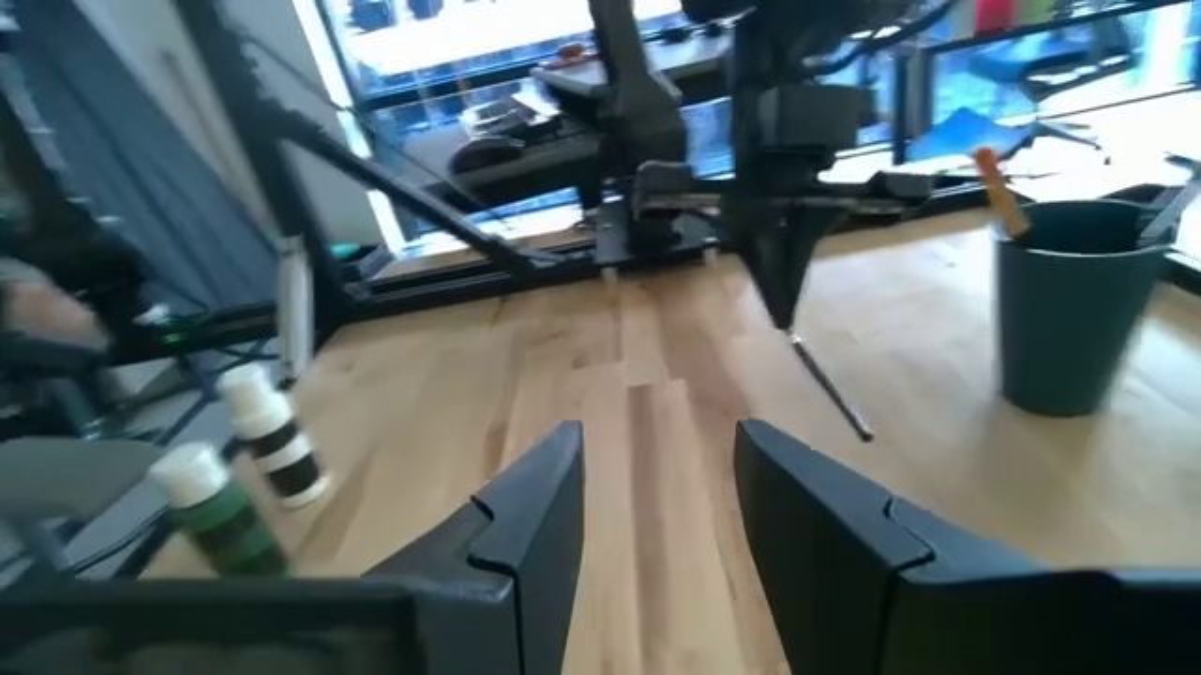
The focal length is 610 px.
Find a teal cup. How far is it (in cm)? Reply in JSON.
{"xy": [1078, 278], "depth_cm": 29.7}
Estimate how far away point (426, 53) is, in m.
3.354
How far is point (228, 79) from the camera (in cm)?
55.4
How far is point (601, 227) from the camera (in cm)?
71.1
